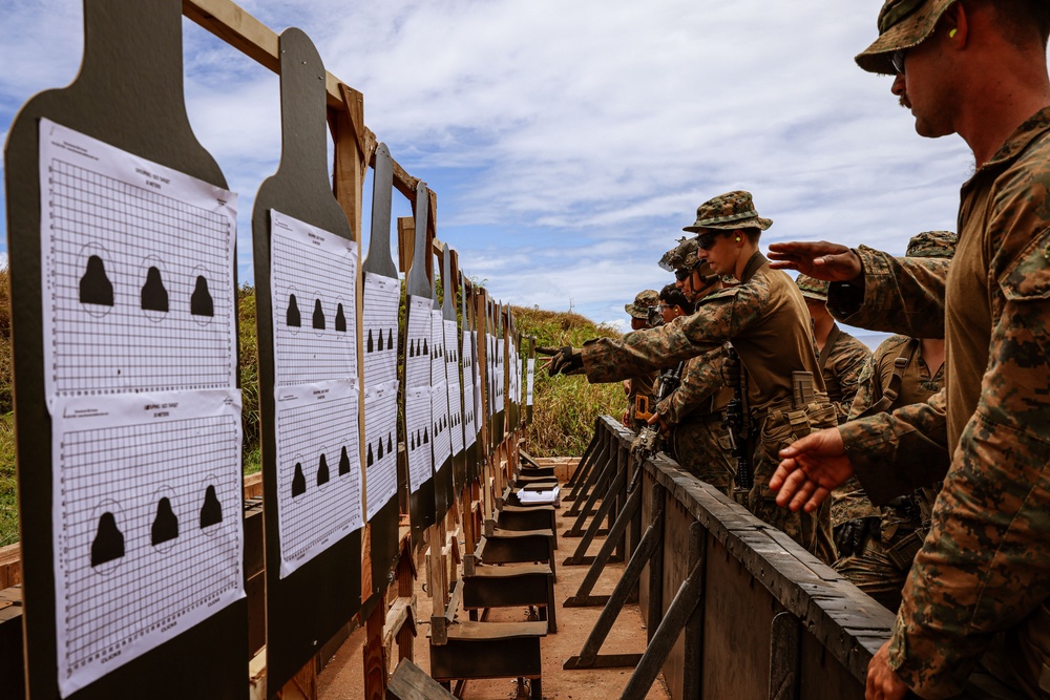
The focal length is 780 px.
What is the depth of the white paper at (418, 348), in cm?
326.0
